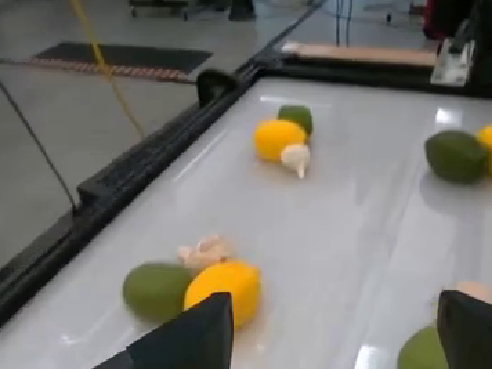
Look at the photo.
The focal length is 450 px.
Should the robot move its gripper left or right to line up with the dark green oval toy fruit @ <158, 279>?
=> left
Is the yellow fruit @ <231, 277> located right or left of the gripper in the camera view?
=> left
